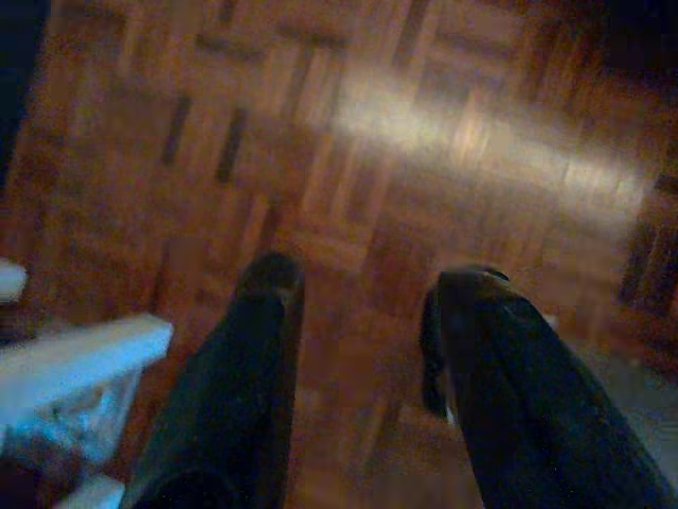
From where this photo was taken, how far away is the surface at (421, 203) (cm)? -> 64.4
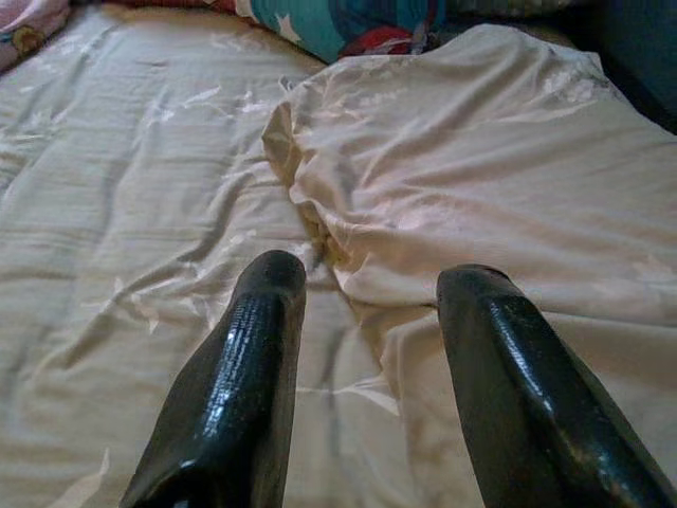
From where this photo was taken, how far away is the surface at (407, 278) (cm)? -> 32.6
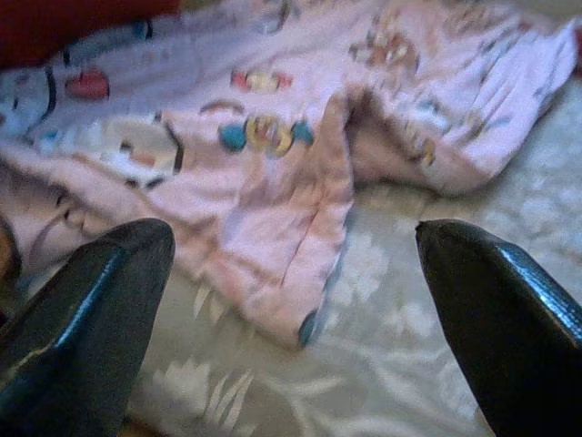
From where this photo was taken, how far away is the surface at (283, 411) (cm)? -> 34.6
